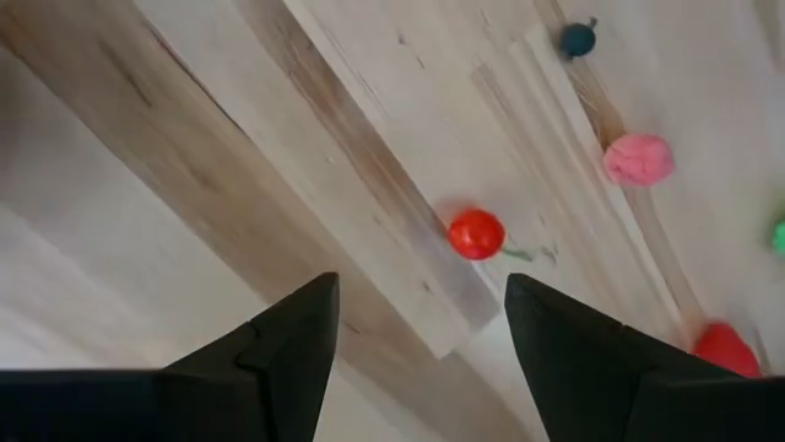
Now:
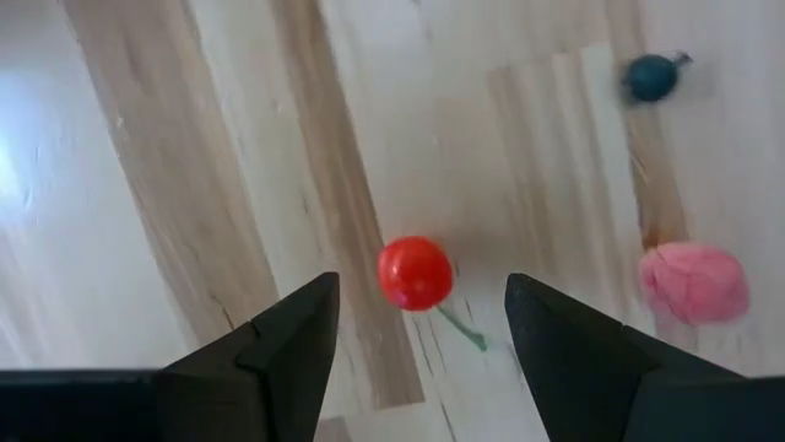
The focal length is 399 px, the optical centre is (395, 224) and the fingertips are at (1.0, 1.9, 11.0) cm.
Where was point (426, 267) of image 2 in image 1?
[485, 227]
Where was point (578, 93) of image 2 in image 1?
[533, 65]
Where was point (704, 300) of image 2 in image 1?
[652, 169]
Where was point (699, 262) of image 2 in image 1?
[643, 147]
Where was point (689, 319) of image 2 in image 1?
[646, 184]
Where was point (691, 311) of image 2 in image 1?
[646, 179]
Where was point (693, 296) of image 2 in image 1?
[646, 169]
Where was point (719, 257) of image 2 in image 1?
[652, 141]
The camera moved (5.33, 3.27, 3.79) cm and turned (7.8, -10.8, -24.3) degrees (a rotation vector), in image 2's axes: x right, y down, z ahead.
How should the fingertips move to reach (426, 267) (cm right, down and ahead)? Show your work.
Match in image 1: (485, 227)
Lens distortion: small
Corrected for the turn = (485, 227) rotated by (-7.8, 10.8, 24.3) degrees = (547, 339)
Shift in x = 547 - 426 = 121 px
Pixels from centre = 547 - 395 = 152 px
Depth = (focal length × move right - pixels from centre × move ahead) / shift = (399 × 5.33 - 152 × 3.79) / 121 = (2126.67 - 576.08) / 121 = 1550.59 / 121 = 12.8 cm
Right of the camera = (x - centre x) × depth / focal length = (426 - 395) × 12.8 / 399 = 1.0 cm
Down from the camera = (y - centre y) × depth / focal length = (267 - 224) × 12.8 / 399 = 1.4 cm
Offset = (right, down, depth) - fingertips = (1.0, 1.4, 12.8) - (1.0, 1.9, 11.0) = (0.0, -0.5, 1.8) cm
Between the fingers? no
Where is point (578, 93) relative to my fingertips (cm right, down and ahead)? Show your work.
Match in image 1: (533, 65)
Lens distortion: small
Corrected for the turn = (533, 65) rotated by (-7.8, 10.8, 24.3) degrees = (663, 201)
Shift in y = 201 - 93 = 108 px
Pixels from centre = 201 - 224 = -23 px
Depth = (focal length × move down - pixels from centre × move ahead) / shift = (399 × 3.27 - (-23) × 3.79) / 108 = (1304.73 - (-87.17)) / 108 = 1391.9 / 108 = 12.9 cm
Right of the camera = (x - centre x) × depth / focal length = (578 - 395) × 12.9 / 399 = 5.9 cm
Down from the camera = (y - centre y) × depth / focal length = (93 - 224) × 12.9 / 399 = -4.2 cm
Offset = (right, down, depth) - fingertips = (5.9, -4.2, 12.9) - (1.0, 1.9, 11.0) = (4.9, -6.1, 1.9) cm
Between the fingers? no
